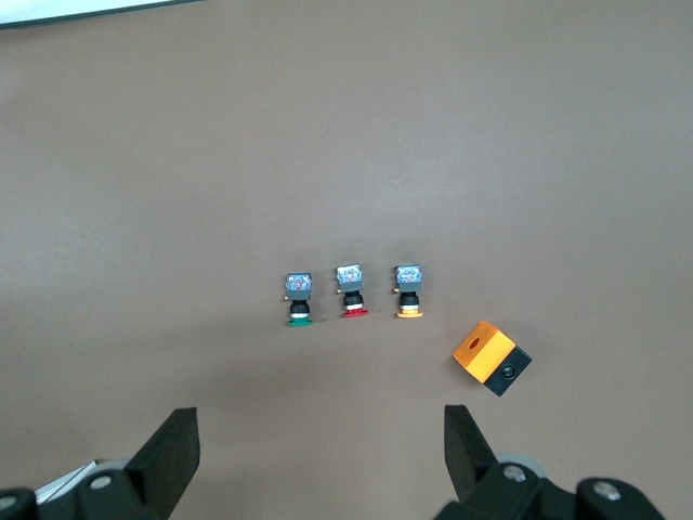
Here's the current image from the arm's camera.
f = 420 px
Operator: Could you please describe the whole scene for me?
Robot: Several small objects rest on a plain greyish surface. Three similar little components stand in a row near the middle, and an orange and black block lies to their right. Dark gripper parts show along the bottom edge.
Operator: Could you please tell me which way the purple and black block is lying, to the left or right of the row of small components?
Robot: To the right, but it's orange and black.
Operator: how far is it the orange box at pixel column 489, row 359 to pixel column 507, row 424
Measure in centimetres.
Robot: 15.9
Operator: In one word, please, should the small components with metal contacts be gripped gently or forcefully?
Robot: Gently
